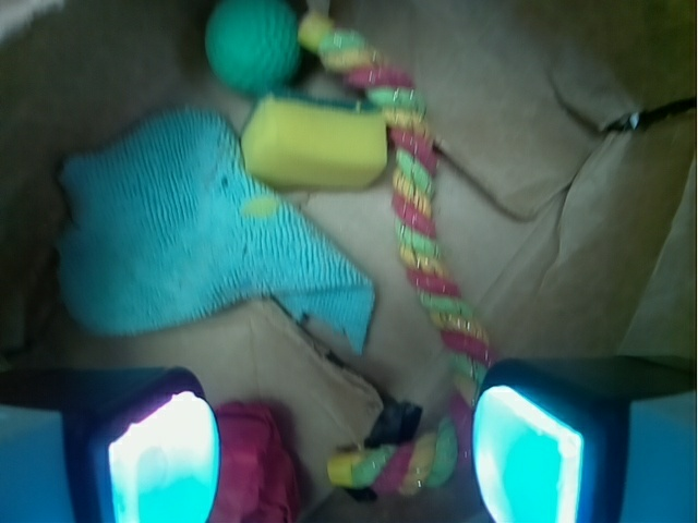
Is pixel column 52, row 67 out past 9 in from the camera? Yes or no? no
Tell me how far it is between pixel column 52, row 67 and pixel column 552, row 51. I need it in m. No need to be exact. 0.19 m
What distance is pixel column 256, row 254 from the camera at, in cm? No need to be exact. 14 cm
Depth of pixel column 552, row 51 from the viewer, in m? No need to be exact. 0.15 m
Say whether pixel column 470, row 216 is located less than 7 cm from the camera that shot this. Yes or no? no
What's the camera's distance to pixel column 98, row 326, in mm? 148 mm
